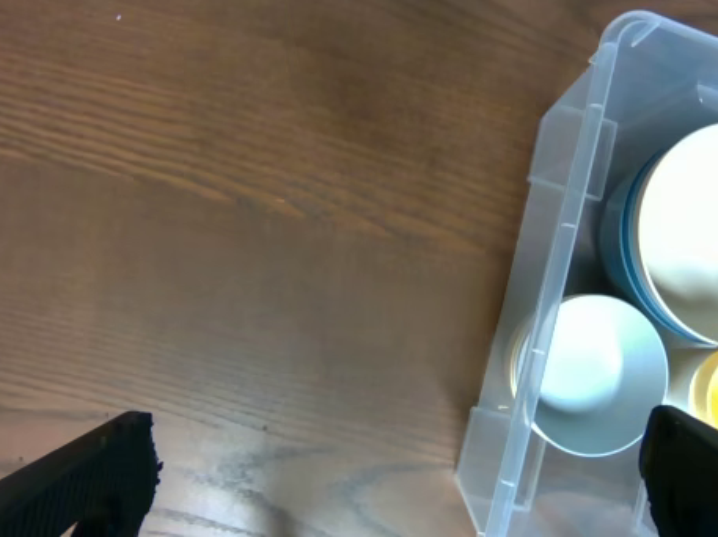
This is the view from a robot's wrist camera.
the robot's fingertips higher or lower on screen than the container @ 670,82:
lower
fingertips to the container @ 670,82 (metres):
0.40
